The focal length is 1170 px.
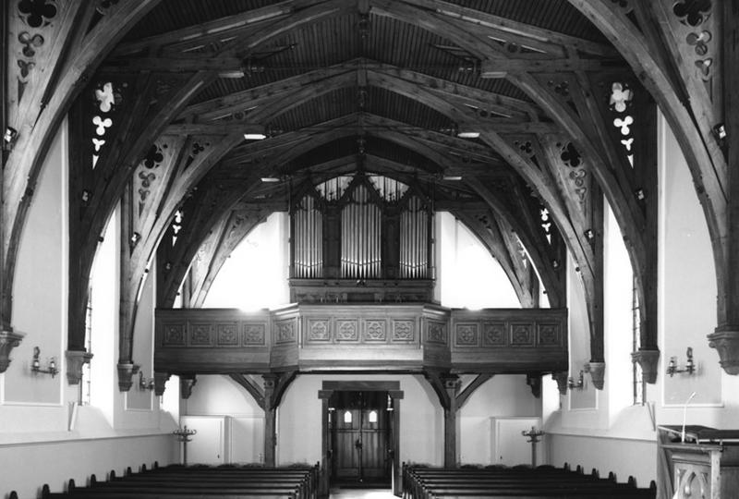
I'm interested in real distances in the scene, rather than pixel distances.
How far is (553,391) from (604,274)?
6.66m

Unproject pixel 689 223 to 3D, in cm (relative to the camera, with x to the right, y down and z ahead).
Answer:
(425, -35, 1553)

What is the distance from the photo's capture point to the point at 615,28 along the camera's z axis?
1380cm

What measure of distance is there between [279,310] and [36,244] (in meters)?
8.06

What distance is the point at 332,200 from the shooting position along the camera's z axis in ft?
84.5

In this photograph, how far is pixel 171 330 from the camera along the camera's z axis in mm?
23672

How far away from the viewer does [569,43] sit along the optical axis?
16594 millimetres

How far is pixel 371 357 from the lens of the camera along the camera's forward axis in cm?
2225

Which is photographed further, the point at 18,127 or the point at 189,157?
the point at 189,157

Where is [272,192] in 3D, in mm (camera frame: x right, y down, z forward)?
(-2249, -1311, 27016)

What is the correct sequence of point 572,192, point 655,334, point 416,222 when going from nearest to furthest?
1. point 655,334
2. point 572,192
3. point 416,222

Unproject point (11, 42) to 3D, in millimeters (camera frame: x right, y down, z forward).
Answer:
(-4206, -2437, 13758)

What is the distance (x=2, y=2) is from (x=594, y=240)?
11.1 metres

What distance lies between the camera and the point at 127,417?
2142 centimetres

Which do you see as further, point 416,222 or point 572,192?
point 416,222

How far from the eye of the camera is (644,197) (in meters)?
16.8

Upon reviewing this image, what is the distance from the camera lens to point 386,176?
25953mm

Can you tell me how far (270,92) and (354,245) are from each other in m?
5.99

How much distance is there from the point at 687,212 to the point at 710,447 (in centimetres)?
701

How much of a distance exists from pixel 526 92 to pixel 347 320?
686 cm

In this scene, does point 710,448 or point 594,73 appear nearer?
point 710,448

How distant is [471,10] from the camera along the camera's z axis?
16.5 metres

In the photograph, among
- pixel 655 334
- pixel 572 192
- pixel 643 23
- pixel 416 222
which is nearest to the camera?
pixel 643 23
